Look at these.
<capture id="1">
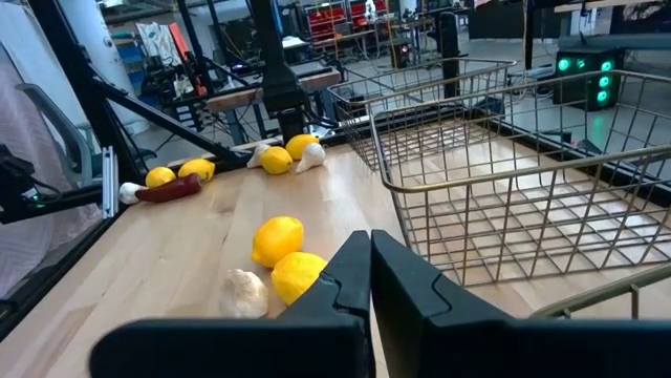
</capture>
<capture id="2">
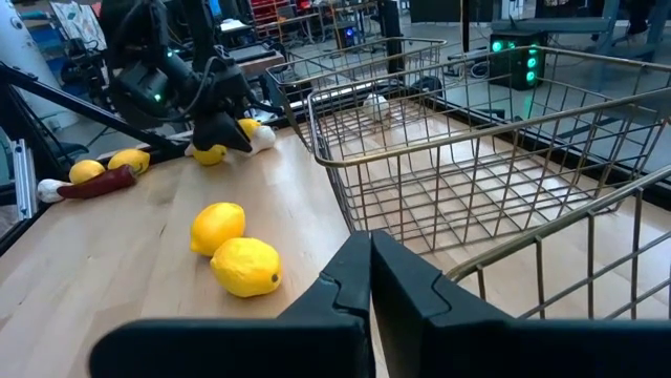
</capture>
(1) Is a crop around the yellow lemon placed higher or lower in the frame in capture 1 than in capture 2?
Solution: higher
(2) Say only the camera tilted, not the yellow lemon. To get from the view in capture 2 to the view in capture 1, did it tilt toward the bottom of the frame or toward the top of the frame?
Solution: toward the bottom of the frame
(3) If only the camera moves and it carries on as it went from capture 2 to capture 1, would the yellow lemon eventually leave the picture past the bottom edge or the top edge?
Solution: the top edge
